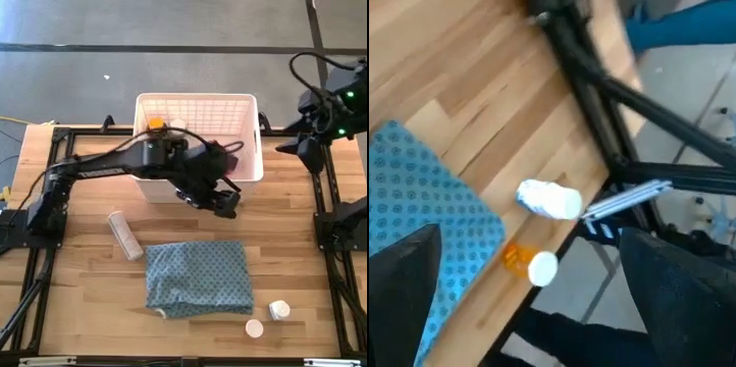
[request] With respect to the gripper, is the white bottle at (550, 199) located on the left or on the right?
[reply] right
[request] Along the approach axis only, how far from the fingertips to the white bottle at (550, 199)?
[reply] ~30 cm
